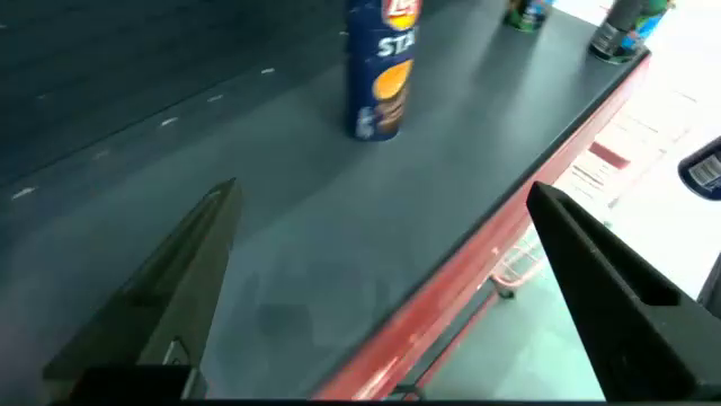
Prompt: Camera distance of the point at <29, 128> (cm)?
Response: 30.7 centimeters

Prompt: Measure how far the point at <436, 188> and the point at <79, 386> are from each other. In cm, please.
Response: 35.9 centimeters

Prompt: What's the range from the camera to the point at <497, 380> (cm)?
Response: 117.8 centimeters

